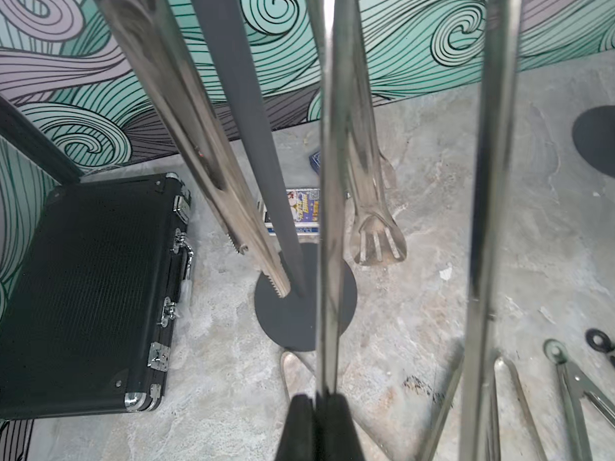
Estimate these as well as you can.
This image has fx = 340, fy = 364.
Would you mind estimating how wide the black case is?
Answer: Around 231mm.
